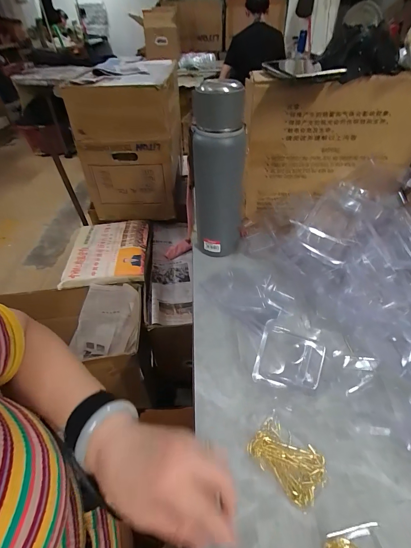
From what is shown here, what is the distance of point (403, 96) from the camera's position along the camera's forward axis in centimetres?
42.0

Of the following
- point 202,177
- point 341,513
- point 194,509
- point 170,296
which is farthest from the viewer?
point 170,296

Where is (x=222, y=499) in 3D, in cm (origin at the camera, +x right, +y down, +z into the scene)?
(1.4, 18.7, 23.3)

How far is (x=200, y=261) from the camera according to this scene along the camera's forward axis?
554mm

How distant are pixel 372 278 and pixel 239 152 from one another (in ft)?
0.887

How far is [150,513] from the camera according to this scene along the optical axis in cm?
22.5

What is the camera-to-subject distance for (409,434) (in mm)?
309

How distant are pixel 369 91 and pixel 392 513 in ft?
1.720

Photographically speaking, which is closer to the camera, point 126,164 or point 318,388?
point 318,388

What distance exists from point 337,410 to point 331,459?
0.055 metres

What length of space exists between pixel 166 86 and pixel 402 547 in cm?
111.4

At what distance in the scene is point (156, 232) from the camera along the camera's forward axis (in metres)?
1.212

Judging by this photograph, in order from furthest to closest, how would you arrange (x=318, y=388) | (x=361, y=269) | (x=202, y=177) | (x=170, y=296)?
1. (x=170, y=296)
2. (x=202, y=177)
3. (x=361, y=269)
4. (x=318, y=388)

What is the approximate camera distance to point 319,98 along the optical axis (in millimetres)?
431

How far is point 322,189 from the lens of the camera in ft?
1.733

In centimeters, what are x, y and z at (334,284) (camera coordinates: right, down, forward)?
(19.3, 1.6, 42.2)

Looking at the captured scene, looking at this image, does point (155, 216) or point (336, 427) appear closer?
point (336, 427)

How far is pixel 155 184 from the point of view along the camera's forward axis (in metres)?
1.085

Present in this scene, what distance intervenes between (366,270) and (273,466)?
286mm

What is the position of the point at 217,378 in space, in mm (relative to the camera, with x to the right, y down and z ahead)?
(15, 132, 356)

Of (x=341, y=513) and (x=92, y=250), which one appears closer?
(x=341, y=513)

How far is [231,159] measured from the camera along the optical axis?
454 mm

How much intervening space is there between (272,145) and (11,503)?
0.549 metres
